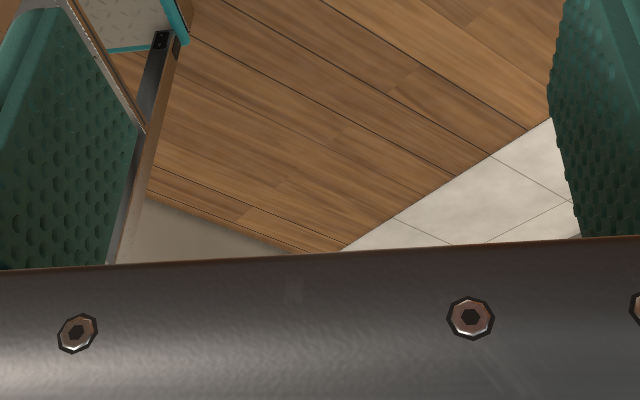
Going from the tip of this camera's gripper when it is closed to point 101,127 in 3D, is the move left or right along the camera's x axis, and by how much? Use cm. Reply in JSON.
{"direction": "left", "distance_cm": 4.6}

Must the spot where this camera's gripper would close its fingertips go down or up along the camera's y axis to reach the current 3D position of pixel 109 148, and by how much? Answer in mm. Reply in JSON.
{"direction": "down", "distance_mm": 19}

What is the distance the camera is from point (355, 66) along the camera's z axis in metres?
1.362

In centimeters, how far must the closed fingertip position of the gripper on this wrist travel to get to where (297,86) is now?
131.3

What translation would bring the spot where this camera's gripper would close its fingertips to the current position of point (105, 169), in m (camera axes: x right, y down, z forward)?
(-0.046, 0.024, 0.004)

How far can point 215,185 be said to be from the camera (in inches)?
69.12

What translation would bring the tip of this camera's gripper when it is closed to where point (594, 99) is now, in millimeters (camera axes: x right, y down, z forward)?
(45, 14, -26)

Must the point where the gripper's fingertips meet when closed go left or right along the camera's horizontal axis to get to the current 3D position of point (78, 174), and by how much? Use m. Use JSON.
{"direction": "left", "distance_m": 0.048}

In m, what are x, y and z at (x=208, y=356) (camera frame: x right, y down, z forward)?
(-0.012, 0.017, 0.065)

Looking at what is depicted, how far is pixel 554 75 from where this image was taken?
0.414ft

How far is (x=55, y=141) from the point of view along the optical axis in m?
0.114

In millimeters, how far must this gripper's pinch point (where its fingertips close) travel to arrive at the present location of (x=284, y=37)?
1217

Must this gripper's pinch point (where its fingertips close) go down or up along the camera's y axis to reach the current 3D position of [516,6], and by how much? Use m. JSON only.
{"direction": "up", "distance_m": 0.352}

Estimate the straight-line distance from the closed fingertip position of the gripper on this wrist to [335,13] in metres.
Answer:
1.171

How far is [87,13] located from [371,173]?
2.790ft

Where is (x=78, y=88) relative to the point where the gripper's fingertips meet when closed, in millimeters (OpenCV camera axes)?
(-48, 8, -5)

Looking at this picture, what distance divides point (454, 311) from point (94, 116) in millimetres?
94

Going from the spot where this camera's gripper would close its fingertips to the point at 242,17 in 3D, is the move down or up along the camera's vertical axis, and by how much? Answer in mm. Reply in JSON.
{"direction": "up", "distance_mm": 344}

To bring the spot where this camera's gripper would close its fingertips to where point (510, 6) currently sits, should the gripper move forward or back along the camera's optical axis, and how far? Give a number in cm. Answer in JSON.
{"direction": "forward", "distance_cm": 108.9}

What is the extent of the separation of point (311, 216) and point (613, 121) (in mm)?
1781
